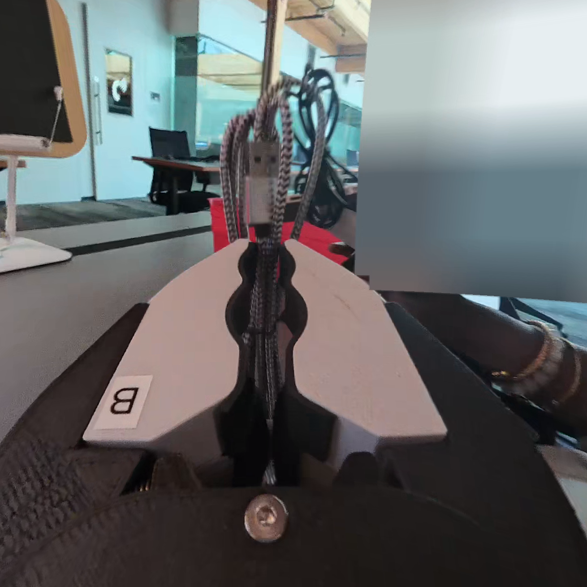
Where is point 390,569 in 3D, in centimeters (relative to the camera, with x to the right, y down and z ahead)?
(1.2, 3.4, 4.8)

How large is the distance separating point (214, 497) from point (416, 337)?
0.056 metres

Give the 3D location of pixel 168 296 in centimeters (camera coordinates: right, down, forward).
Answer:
(-3.4, 0.0, 9.5)

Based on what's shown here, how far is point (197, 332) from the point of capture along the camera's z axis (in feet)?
0.278

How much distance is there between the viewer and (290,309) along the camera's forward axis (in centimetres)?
10.5

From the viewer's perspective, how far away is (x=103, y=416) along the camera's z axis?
2.61 inches

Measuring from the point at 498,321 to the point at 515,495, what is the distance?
28.9 cm

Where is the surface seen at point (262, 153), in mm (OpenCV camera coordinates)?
(-11, -47, 117)

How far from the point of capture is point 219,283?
0.101 m

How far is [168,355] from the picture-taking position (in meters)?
0.079

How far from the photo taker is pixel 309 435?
7.4 cm

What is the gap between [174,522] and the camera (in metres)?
0.050

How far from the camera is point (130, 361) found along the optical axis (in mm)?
77

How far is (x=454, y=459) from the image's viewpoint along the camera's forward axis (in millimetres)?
64
